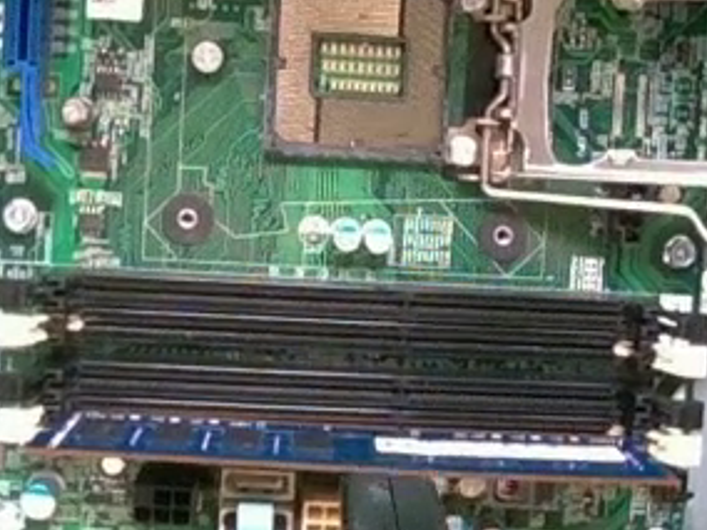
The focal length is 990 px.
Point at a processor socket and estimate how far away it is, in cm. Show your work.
Position in the image: (357, 70)
Opposite edges: (271, 64), (443, 74)
Span in the image = √((443 − 271)² + (74 − 64)²) = 172 px
True span ≈ 4.0 cm
Depth = focal length × true span / span in the image = 990 × 4.0 / 172 = 23.0 cm
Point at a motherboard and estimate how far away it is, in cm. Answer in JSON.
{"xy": [148, 167], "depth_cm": 23.0}
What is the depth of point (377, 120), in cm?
23.1
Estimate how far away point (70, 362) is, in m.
0.225
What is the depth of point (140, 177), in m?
0.230
